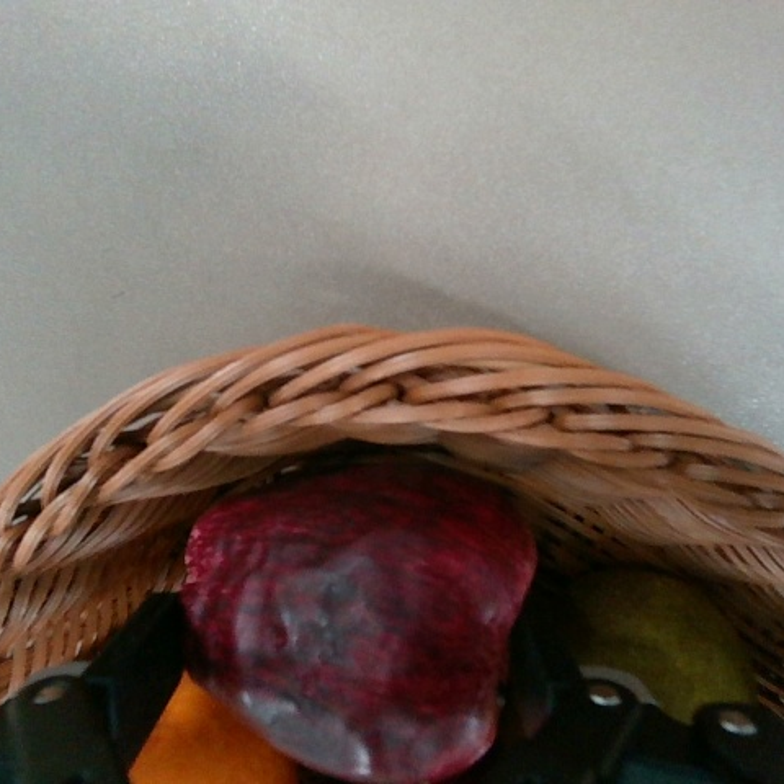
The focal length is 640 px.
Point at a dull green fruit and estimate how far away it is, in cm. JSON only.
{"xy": [659, 628], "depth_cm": 14.6}
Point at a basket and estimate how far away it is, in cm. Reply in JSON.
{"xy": [397, 384], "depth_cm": 11.5}
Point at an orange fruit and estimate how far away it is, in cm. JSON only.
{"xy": [193, 743], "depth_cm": 14.7}
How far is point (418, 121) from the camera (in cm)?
16.1
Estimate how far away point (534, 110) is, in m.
0.159
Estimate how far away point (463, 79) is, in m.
0.158
